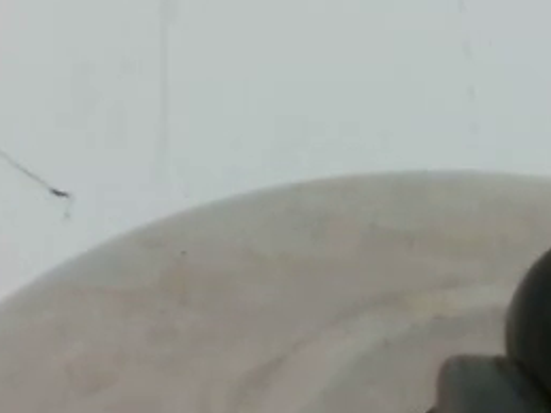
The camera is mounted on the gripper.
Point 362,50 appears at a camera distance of 42 centimeters.
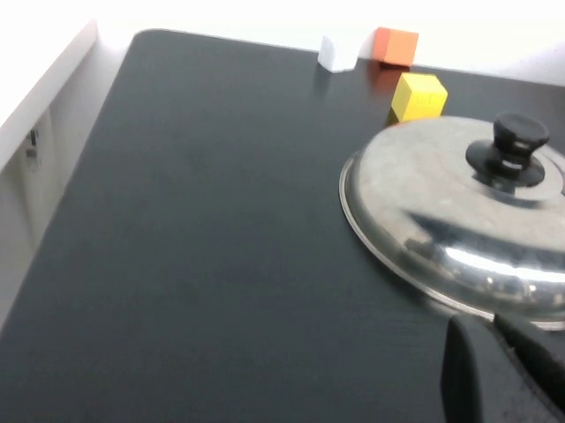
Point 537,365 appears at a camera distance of 9 centimeters.
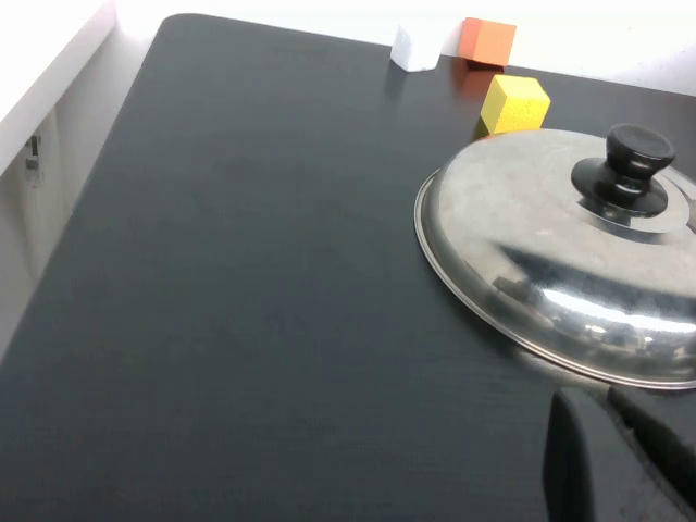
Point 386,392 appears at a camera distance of 29 centimeters.
